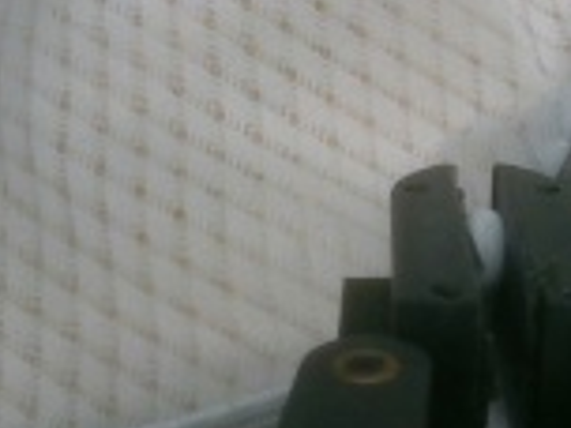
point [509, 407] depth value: 8.4 centimetres
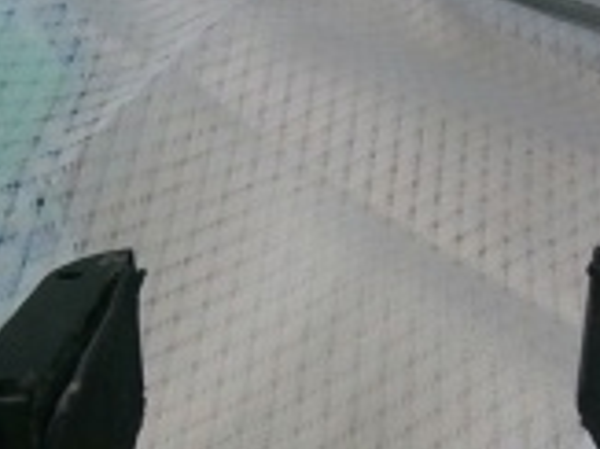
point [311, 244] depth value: 20.1 centimetres
